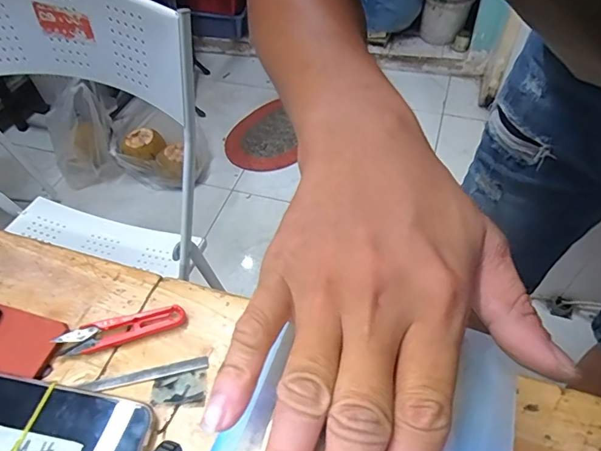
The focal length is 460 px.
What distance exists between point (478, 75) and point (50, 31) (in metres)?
1.543

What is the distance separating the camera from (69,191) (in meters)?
1.407

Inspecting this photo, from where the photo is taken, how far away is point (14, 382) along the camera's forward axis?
1.028 ft

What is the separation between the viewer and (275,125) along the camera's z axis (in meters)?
1.605

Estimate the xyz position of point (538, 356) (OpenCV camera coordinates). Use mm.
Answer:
(91, 51, 182)

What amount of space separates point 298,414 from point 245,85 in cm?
176.6

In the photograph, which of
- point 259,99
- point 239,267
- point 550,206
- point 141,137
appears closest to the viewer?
point 550,206

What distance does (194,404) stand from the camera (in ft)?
1.061

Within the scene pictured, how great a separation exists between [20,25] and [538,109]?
66.8 cm

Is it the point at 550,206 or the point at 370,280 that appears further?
the point at 550,206

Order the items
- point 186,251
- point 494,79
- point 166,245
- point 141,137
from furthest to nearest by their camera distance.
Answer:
point 494,79
point 141,137
point 166,245
point 186,251

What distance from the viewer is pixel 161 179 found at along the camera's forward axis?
4.682 ft

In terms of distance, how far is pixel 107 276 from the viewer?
15.71 inches

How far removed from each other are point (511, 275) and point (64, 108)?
4.278ft

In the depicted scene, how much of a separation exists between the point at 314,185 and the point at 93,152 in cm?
133.2

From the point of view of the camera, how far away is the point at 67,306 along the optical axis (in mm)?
377

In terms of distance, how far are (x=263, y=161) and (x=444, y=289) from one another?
53.84 inches

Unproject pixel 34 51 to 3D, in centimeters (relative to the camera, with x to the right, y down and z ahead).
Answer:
(-37.7, -24.5, 63.8)

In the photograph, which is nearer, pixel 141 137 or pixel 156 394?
pixel 156 394

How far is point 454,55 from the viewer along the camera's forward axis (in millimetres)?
1758

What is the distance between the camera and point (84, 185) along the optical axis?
1433 millimetres

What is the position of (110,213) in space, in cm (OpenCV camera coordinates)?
(-57.0, -3.5, 135.0)

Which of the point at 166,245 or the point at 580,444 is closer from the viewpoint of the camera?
the point at 580,444
